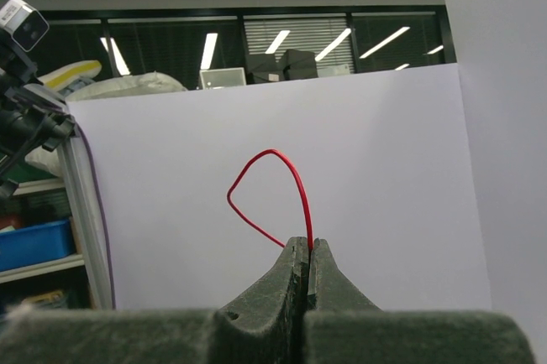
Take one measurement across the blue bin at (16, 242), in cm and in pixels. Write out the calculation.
Physical span ≈ 18.4 cm
Opposite edges: (14, 230), (21, 266)
Apparent span = √((21 − 14)² + (266 − 230)²) = 37 px
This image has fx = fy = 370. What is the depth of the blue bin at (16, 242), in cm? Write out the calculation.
Depth = focal length × physical span / apparent span = 370 × 18.4 / 37 = 184.0 cm
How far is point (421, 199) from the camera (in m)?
1.057
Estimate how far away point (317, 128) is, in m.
0.949
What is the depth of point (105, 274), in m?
0.770
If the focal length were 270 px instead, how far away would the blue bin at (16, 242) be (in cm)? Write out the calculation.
Depth = focal length × physical span / apparent span = 270 × 18.4 / 37 = 134.3 cm
